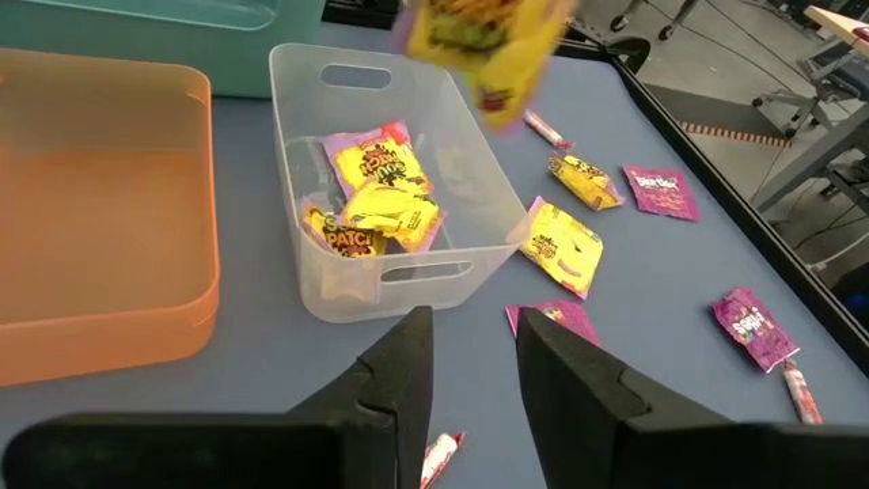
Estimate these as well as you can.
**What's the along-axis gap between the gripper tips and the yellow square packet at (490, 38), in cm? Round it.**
I'd say 7 centimeters.

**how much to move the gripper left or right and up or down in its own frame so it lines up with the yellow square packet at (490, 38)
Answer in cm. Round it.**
The gripper should go 1 centimeter to the right and 7 centimeters up.

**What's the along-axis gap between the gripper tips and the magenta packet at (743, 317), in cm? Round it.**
That'd be 26 centimeters.

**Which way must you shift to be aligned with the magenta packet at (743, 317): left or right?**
Pretty sure it's right.

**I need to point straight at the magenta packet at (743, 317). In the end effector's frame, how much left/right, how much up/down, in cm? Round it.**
Aligning the claw with the magenta packet at (743, 317) in gripper coordinates takes 27 centimeters right and 14 centimeters down.

